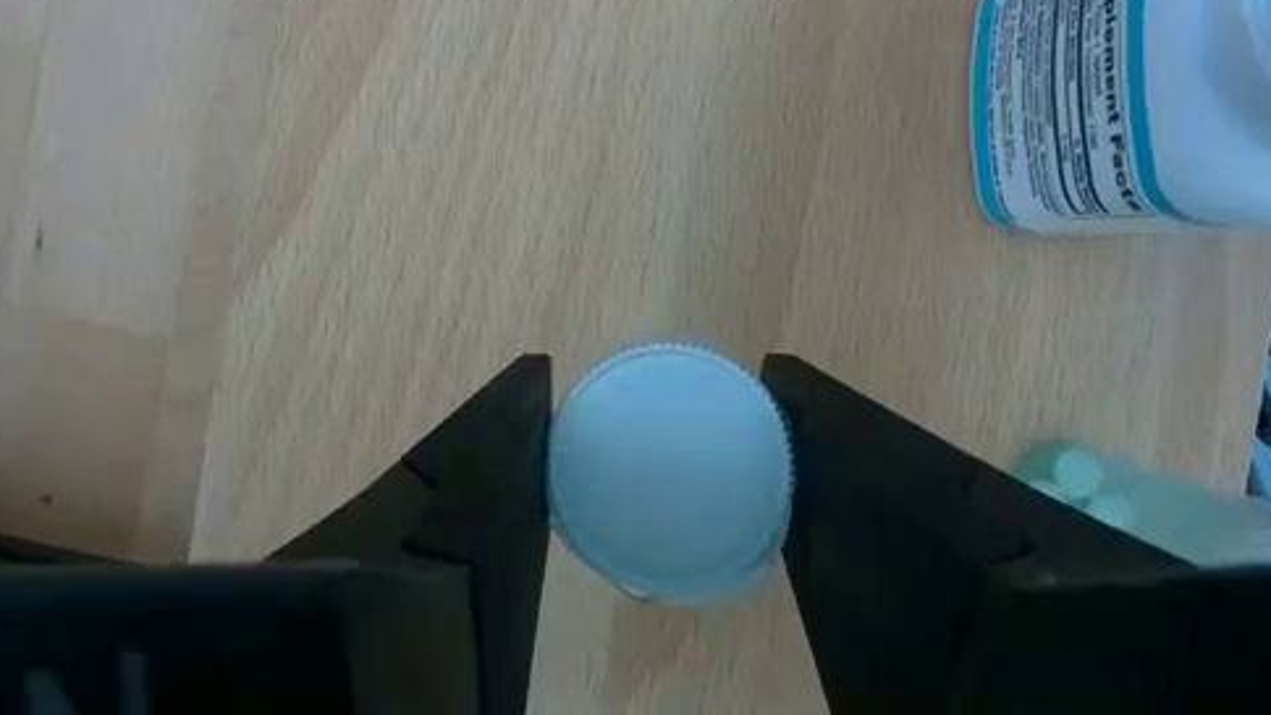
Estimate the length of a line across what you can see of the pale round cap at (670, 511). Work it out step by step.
Physical size ~ 2.7 cm
Edges: (670, 344), (670, 603)
Size in pixels = 603 - 344 = 259 px
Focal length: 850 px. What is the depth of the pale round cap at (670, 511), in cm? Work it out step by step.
Distance from the camera = focal length * physical size / size in pixels = 850 * 2.7 / 259 = 8.9 cm
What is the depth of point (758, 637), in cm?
16.1
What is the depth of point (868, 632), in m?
0.07
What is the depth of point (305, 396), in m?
0.17
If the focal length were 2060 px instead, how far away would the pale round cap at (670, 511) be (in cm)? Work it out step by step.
Distance from the camera = focal length * physical size / size in pixels = 2060 * 2.7 / 259 = 21.5 cm
